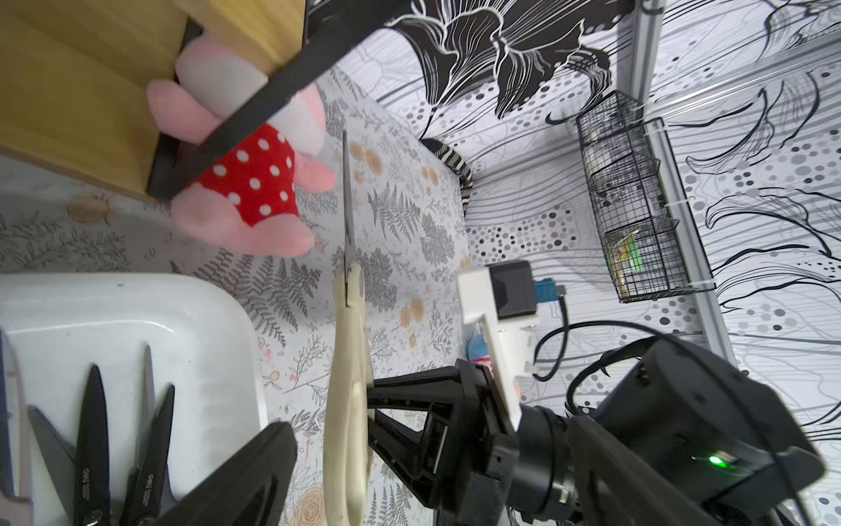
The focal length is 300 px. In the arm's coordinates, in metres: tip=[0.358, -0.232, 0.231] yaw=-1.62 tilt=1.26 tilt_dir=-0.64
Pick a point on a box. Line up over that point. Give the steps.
Box: at (218, 318)
Where the gripper would land: (140, 423)
Offset right in the image: about 0.006 m
Offset up in the image: about 0.060 m
Image right, in the arm's axes = (cos(yaw), sin(yaw)) = (cos(-1.62), sin(-1.62)) = (-0.049, -0.999)
Image up, in the arm's axes = (-sin(yaw), cos(yaw)) = (0.999, -0.049)
Move = offset right * image right + offset up * image up = 0.006 * (-0.049, -0.999) + 0.060 * (0.999, -0.049) = (0.060, -0.009) m
New position = tip + move = (0.358, -0.232) + (0.060, -0.009) = (0.418, -0.241) m
Length of the move = sqrt(0.060^2 + (-0.009)^2) = 0.061 m
Lined up before moving (within 0.02 m)? 0.061 >= 0.02, so no
